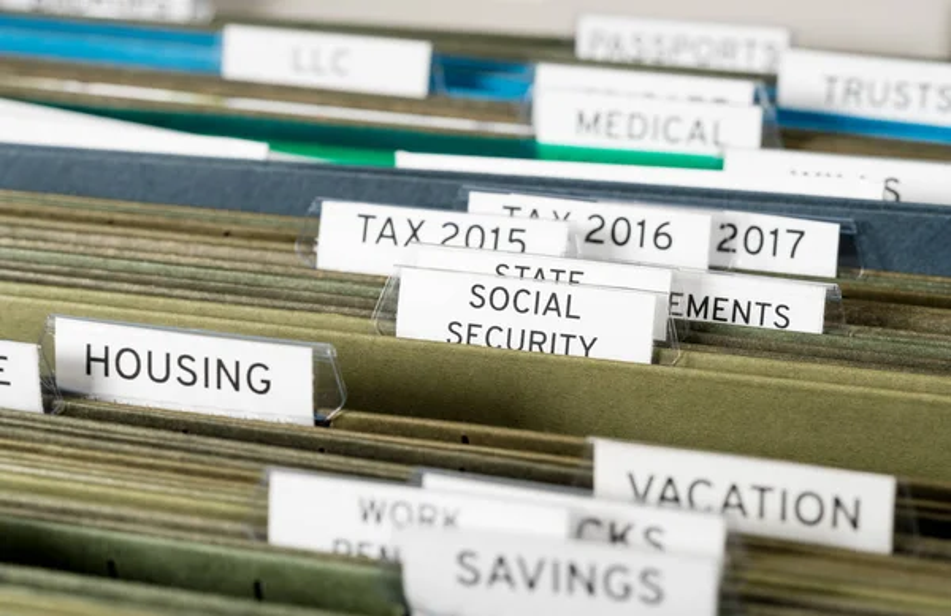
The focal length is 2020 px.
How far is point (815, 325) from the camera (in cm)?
39.9
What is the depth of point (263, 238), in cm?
43.2
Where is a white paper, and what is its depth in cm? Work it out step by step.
Pixel: (644, 174)
Opposite edges: (397, 160), (877, 189)
Size in the image = sqrt((877 - 397)**2 + (189 - 160)**2) = 481 px
True size ~ 10.5 cm
Depth = focal length * true size / size in the image = 2020 * 10.5 / 481 = 44.1 cm
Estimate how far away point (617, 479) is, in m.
0.350
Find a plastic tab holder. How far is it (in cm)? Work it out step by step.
Pixel: (194, 369)
Opposite edges: (42, 350), (346, 391)
Size in the image = sqrt((346 - 42)**2 + (391 - 350)**2) = 307 px
True size ~ 5.8 cm
Depth = focal length * true size / size in the image = 2020 * 5.8 / 307 = 38.2 cm
